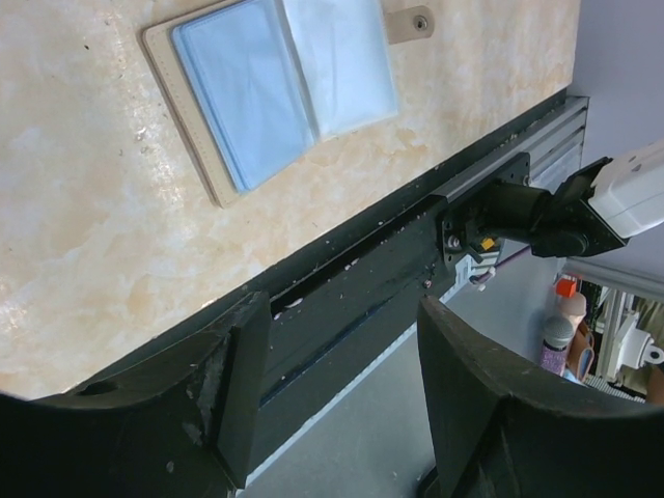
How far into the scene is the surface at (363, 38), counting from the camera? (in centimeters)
Roughly 28.4 centimeters.
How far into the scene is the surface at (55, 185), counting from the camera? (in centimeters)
Roughly 21.2 centimeters.
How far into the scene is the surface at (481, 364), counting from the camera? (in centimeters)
Roughly 8.7 centimeters.
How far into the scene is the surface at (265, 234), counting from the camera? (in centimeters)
Roughly 31.0 centimeters.
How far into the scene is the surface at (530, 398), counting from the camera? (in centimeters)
Roughly 6.5 centimeters.
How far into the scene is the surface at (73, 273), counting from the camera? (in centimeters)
Roughly 22.9 centimeters.
